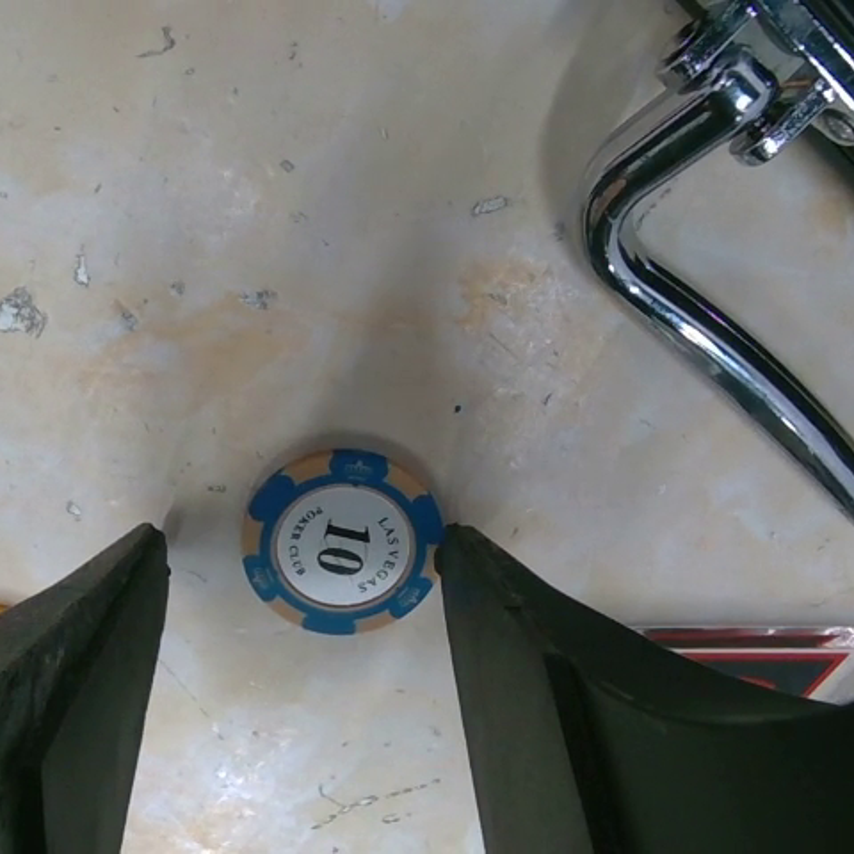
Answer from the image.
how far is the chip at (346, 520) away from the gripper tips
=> ~0.3 inches.
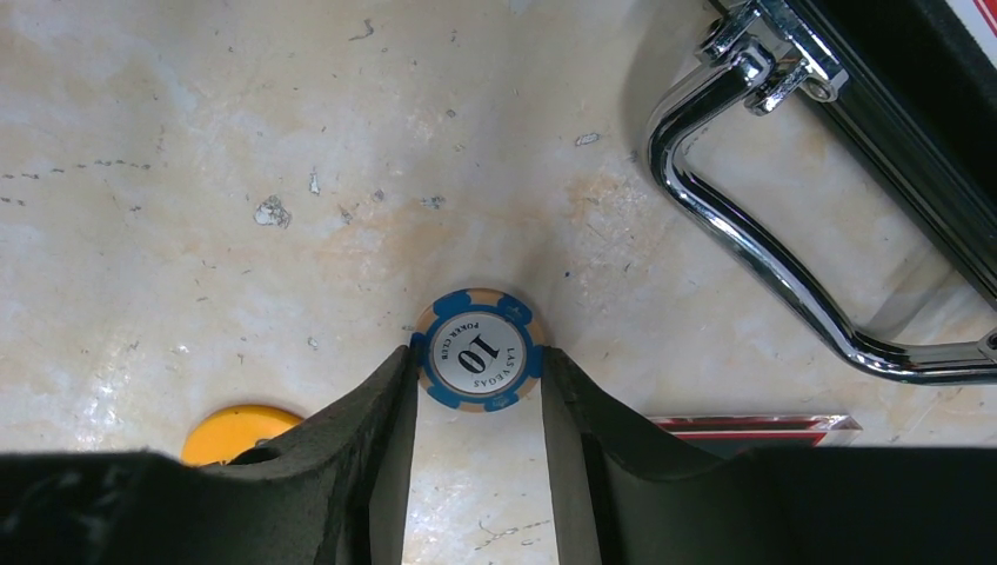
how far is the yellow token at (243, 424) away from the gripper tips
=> ~3.1 inches.
